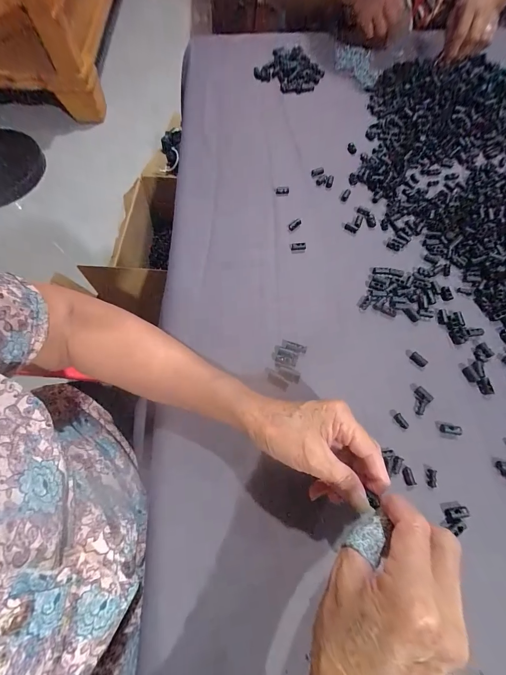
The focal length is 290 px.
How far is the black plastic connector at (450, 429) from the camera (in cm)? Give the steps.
Edge pixels: (438, 427), (462, 432)
True size ≈ 2.6 cm
Size in the image = √((462 - 438)² + (432 - 427)²) = 25 px
Distance from the camera = focal length · true size / size in the image = 290 · 2.6 / 25 = 30.2 cm
